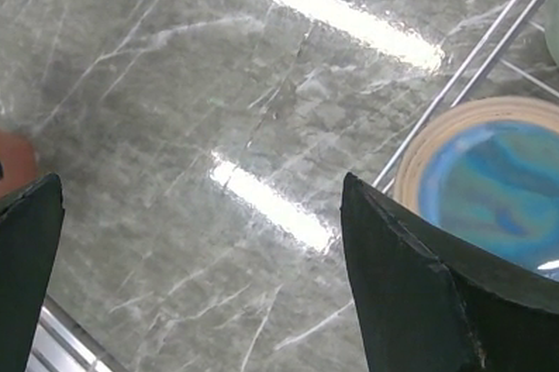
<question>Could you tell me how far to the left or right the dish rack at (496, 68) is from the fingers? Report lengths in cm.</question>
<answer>right 18.3 centimeters</answer>
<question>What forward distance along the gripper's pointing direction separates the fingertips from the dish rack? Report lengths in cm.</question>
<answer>approx. 17.3 centimeters</answer>
